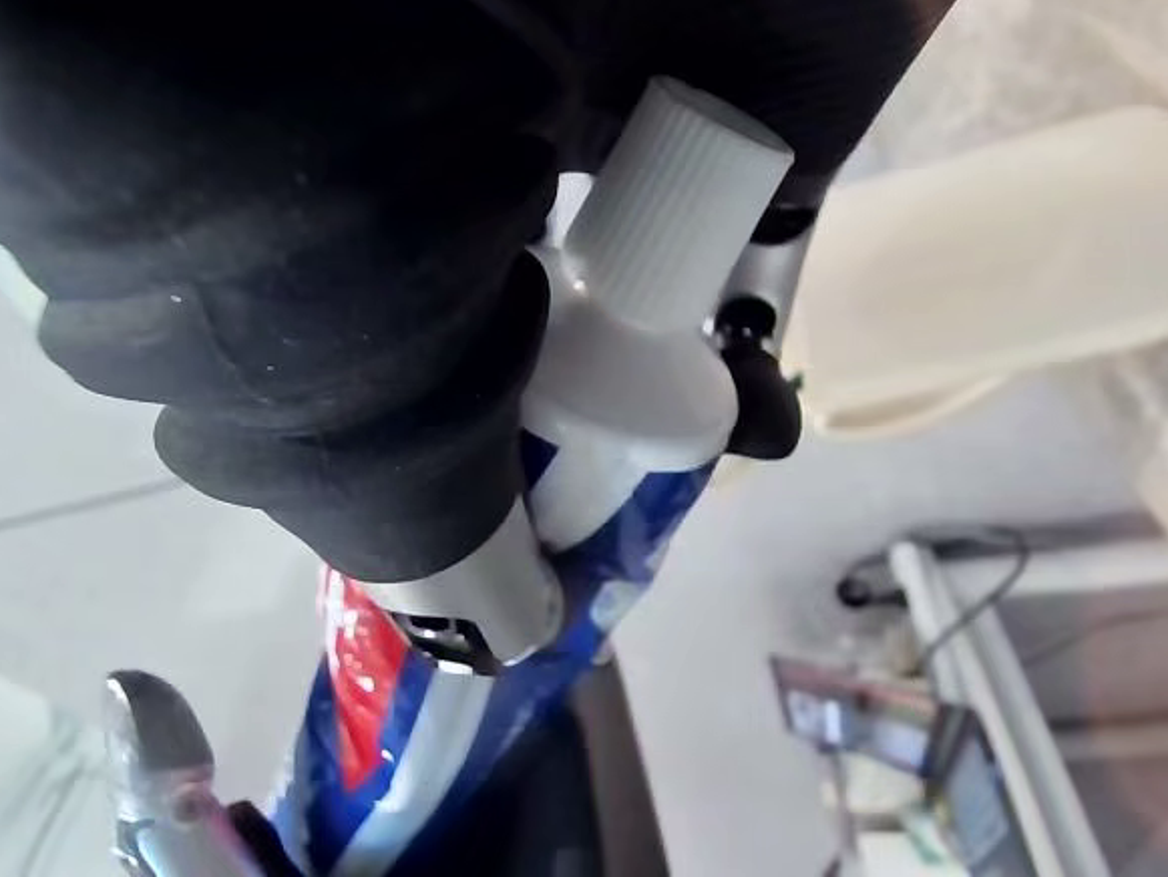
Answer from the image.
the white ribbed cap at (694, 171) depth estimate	7.8 centimeters
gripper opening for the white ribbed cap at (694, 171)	2.2 centimeters
